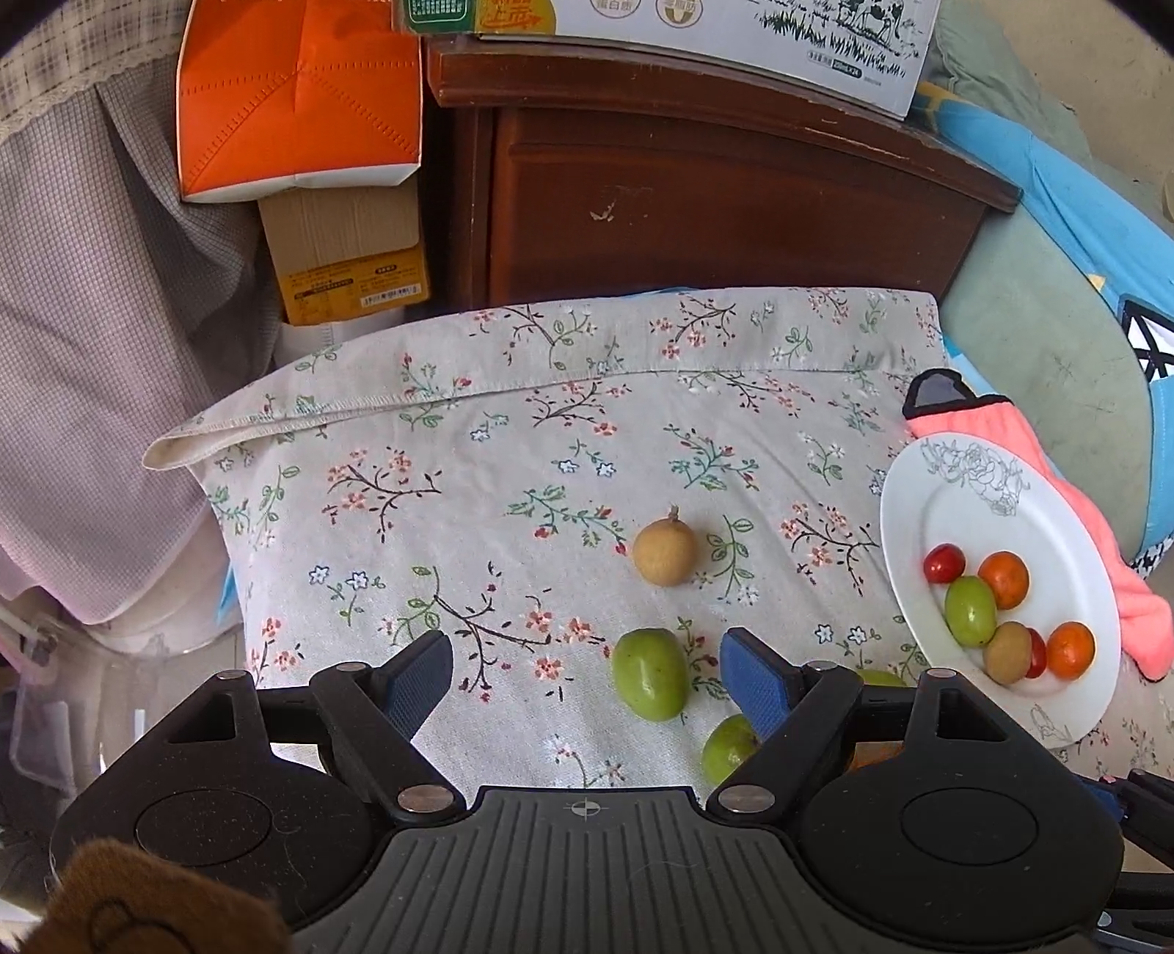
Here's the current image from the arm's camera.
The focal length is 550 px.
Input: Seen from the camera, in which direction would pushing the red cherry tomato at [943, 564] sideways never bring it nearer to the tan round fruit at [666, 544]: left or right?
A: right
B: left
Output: A
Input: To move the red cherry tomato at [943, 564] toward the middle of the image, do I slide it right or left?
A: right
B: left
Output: B
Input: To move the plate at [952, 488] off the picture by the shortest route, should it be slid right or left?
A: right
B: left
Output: A
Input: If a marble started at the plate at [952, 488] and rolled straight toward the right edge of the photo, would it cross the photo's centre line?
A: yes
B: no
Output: B
